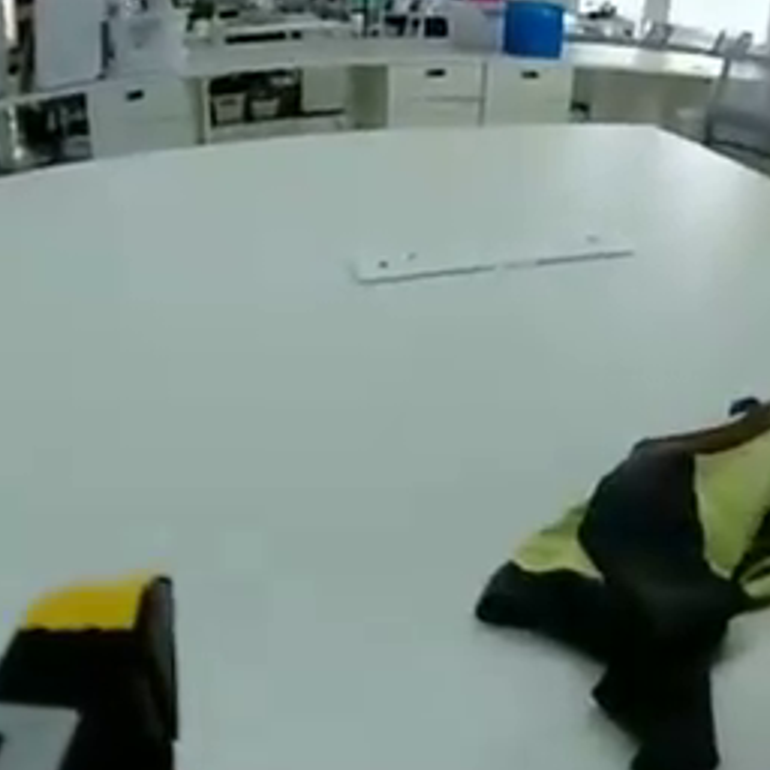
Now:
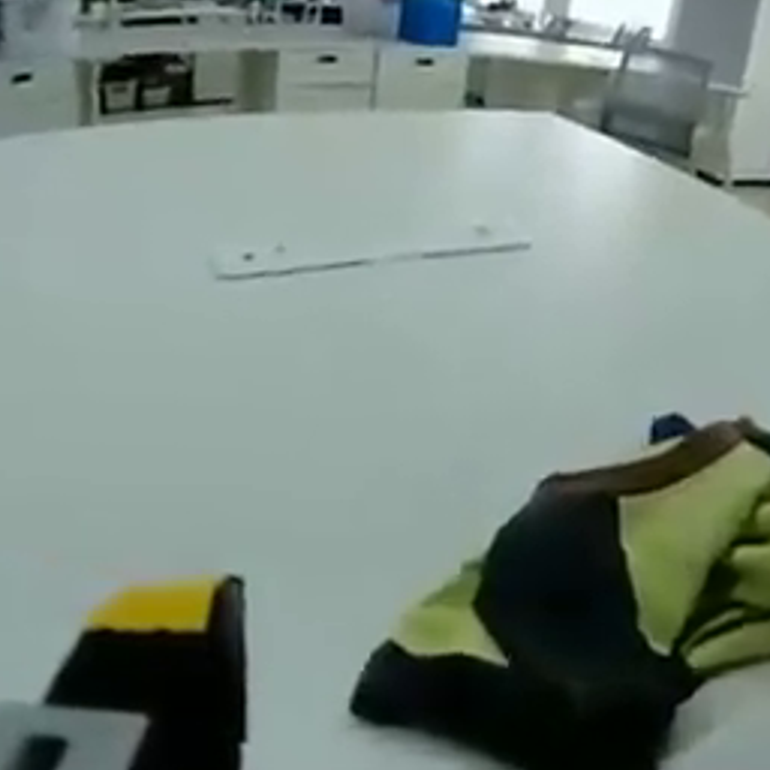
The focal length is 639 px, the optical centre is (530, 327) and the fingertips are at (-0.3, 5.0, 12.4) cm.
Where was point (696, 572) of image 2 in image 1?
[753, 517]
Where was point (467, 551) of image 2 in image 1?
[573, 499]
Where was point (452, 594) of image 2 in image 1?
[561, 528]
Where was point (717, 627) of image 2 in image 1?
out of view
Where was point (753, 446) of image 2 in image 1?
out of view
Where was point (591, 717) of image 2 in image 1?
[664, 632]
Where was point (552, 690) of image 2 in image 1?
[633, 600]
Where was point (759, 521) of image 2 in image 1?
out of view
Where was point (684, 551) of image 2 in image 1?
[744, 500]
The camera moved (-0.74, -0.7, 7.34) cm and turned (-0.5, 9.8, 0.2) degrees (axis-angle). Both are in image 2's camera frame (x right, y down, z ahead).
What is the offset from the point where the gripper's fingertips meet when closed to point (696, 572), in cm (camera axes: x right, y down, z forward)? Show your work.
Same point in image 1: (753, 517)
Lens distortion: significant, but it mostly cancels in the depth
Without the rotation = (753, 517) rotated by (0.5, -9.8, -0.2) degrees = (636, 502)
Shift in y = 502 - 572 = -70 px
Pixels from centre = 502 - 327 = 175 px
Depth = (focal length × move down - pixels from centre × move ahead) / shift = (639 × (-0.7) - 175 × 7.34) / (-70) = (-447.3 - 1284.5) / (-70) = -1731.8 / (-70) = 24.7 cm
Right of the camera ≈ 6.9 cm
Down from the camera ≈ 10.3 cm
Offset = (right, down, depth) - fingertips = (6.9, 10.3, 24.7) - (-0.3, 5.0, 12.4) = (7.2, 5.3, 12.3) cm
If I closed now, would that point be between the fingertips? no
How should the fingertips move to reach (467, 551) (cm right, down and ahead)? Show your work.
Same point in image 1: (573, 499)
Lens distortion: too large to triangulate
Depth by eye ≈ 27.7 cm
Right of the camera ≈ -2.9 cm
Down from the camera ≈ 10.2 cm
Offset = (right, down, depth) - fingertips = (-2.9, 10.2, 27.7) - (-0.3, 5.0, 12.4) = (-2.6, 5.2, 15.3) cm
If I closed now, would that point be between the fingertips? no
